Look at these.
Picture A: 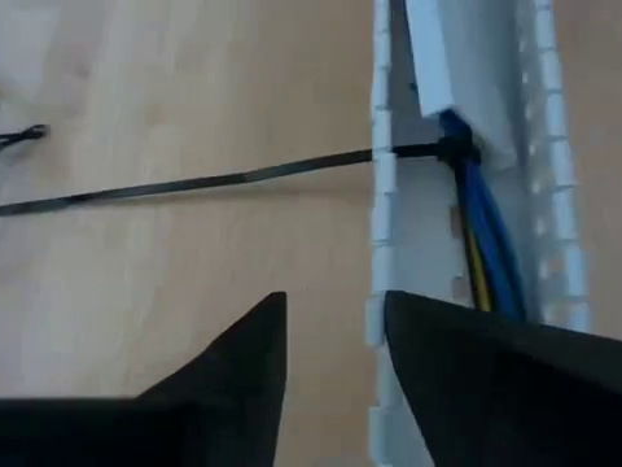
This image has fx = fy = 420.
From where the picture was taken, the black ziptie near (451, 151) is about 16.0 cm away.
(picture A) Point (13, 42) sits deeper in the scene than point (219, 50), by 5.1 cm.
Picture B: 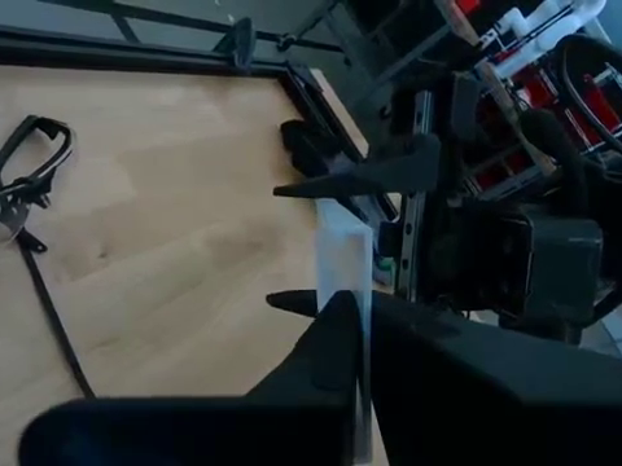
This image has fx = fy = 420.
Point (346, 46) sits 302.7 cm from the camera.
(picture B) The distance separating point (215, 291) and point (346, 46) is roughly 302.9 cm.
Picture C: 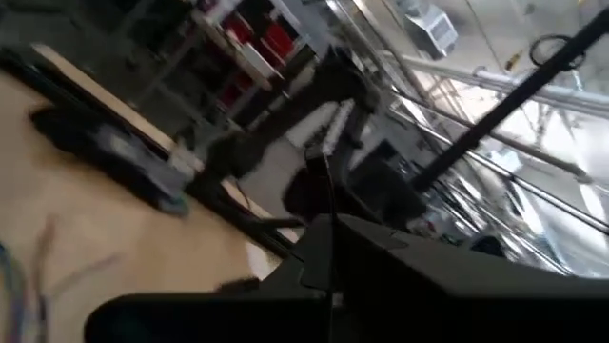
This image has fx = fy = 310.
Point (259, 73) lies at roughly 239.9 cm from the camera.
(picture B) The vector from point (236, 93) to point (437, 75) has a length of 36.9 cm.
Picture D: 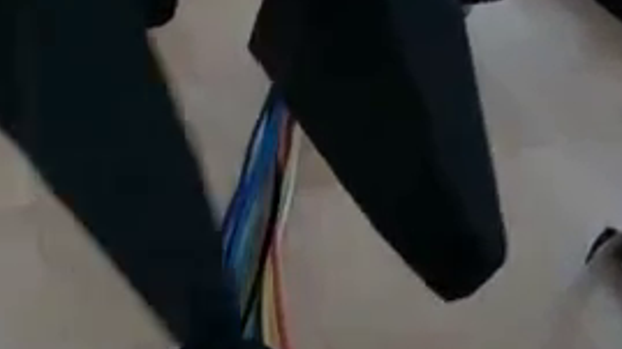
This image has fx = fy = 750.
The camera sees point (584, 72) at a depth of 38.3 cm.
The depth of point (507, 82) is 37.4 cm.
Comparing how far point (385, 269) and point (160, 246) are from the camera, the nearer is point (160, 246).
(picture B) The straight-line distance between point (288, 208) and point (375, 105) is 320.4 cm.
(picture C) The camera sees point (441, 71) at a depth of 432.6 cm.
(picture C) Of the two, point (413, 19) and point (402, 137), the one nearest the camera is point (413, 19).
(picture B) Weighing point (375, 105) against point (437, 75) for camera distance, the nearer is point (437, 75).
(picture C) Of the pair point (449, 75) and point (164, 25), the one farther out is point (449, 75).
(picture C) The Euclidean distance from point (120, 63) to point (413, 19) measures 325.2 cm.
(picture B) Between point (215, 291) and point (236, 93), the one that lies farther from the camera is point (236, 93).
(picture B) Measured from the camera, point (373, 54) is 327.6 cm away.
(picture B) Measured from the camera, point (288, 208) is 49.9 cm away.
